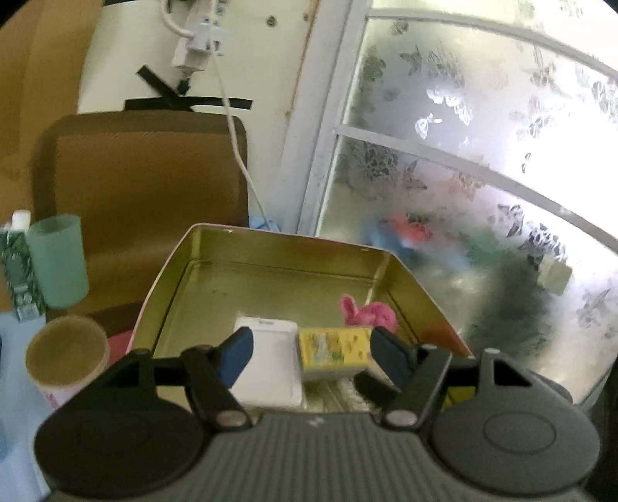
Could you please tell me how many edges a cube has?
Twelve edges
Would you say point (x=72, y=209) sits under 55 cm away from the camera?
yes
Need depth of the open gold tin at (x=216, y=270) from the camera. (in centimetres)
39.4 cm
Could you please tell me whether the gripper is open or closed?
The gripper is open, with its two fingers held apart.
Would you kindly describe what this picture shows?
A black two-fingered gripper is in front of an open gold-coloured container holding a white item, a small yellow box and something pink, with a brown chair back and a frosted, patterned window behind it.
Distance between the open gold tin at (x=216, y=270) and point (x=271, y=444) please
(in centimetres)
37.2 cm
